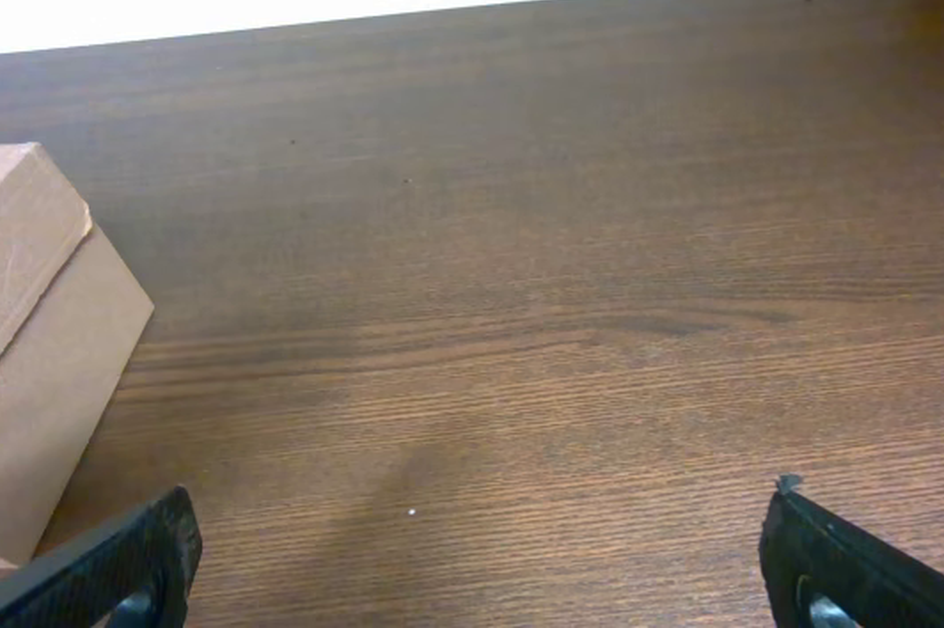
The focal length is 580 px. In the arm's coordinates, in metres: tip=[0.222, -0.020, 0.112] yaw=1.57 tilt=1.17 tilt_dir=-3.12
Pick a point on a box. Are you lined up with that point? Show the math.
Box: pixel (7, 346)
Going straight down, the gripper lands: below the image
Gap right in the image ≈ -0.178 m
Gap up in the image ≈ 0.091 m
Image right, in the arm's axes = (cos(yaw), sin(yaw)) = (cos(1.57), sin(1.57)) = (0.001, 1.000)
Image up, in the arm's axes = (-sin(yaw), cos(yaw)) = (-1.000, 0.001)
Move = gap right × image right + gap up × image up = -0.178 × (0.001, 1.000) + 0.091 × (-1.000, 0.001) = (-0.091, -0.178) m
New position = tip + move = (0.222, -0.020) + (-0.091, -0.178) = (0.131, -0.198) m
Distance to move = √((-0.091)² + (-0.178)²) = 0.200 m
Lined up (within 0.02 m)? 0.200 ≥ 0.02, so no
